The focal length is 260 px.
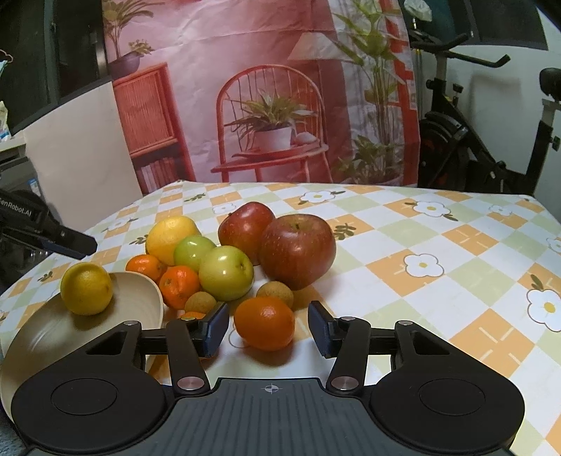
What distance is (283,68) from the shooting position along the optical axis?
0.790 metres

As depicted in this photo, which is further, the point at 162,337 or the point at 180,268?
the point at 180,268

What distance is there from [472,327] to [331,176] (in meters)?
0.965

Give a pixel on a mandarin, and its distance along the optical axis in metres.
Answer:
(264,323), 0.144 metres

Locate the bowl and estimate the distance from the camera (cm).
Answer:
(133, 308), 22.3 cm

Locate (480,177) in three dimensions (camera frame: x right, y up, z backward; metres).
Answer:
(0.906, 0.290, -0.817)

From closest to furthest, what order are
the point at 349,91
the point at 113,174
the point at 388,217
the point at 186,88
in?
the point at 388,217, the point at 186,88, the point at 349,91, the point at 113,174

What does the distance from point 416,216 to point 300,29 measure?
87.6 centimetres

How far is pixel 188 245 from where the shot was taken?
9.61 inches

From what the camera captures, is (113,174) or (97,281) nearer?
(97,281)

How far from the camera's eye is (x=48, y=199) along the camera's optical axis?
99.5cm

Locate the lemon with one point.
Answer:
(86, 288)

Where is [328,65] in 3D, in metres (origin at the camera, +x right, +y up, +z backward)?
(0.230, 0.690, -0.815)

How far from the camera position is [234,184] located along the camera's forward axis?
21.91 inches

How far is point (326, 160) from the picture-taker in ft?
3.282

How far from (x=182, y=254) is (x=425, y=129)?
1299 millimetres

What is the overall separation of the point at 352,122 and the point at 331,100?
13.1 cm

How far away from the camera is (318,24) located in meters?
0.719

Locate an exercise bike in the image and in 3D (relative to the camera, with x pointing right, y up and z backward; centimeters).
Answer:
[444, 143], at (81.6, 47.2, -94.9)

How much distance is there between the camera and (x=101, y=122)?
3.089 ft

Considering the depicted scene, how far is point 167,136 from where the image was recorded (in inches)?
31.79
